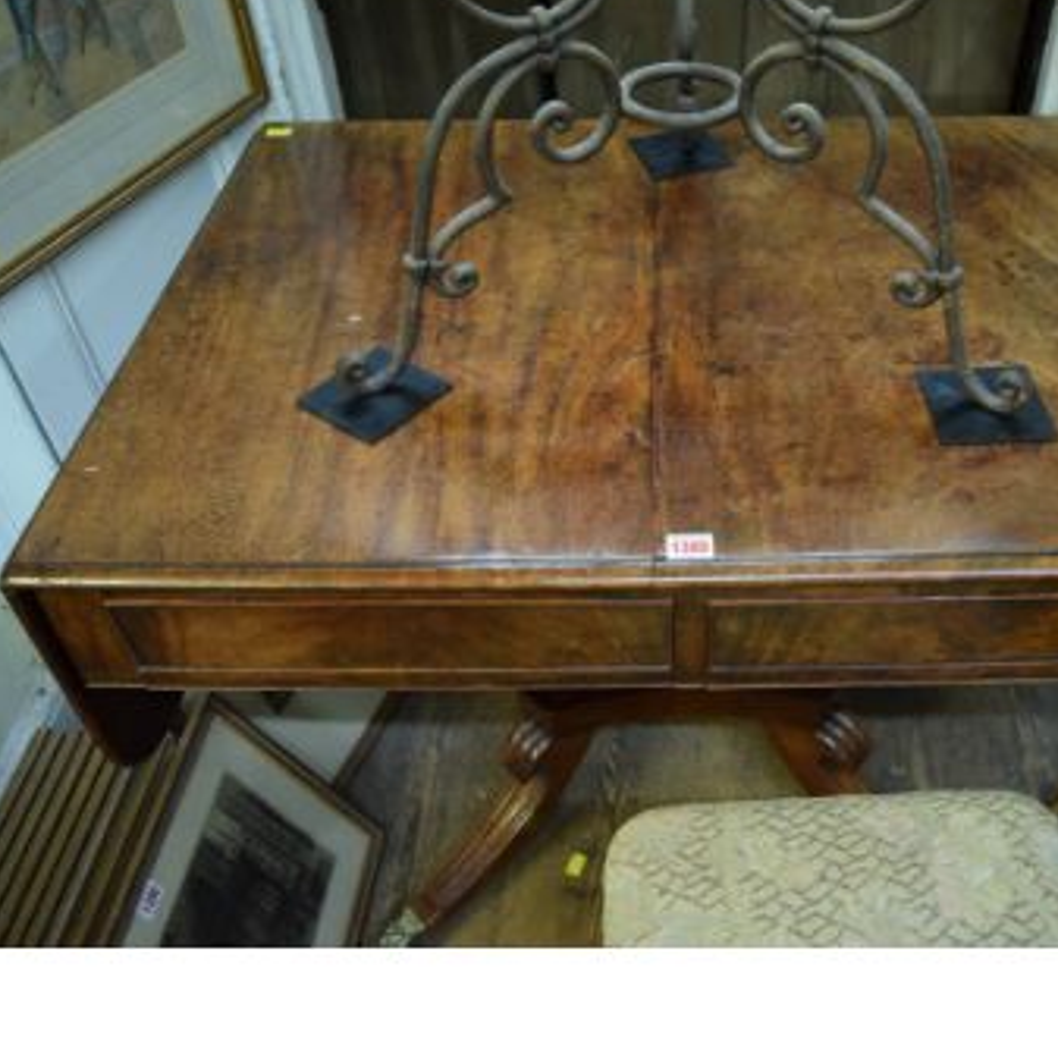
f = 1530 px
What distance separates the dark picture frame leaning on floor at (252, 849) from the mahogany sofa table at (673, 441) in cm?
~63.5 cm
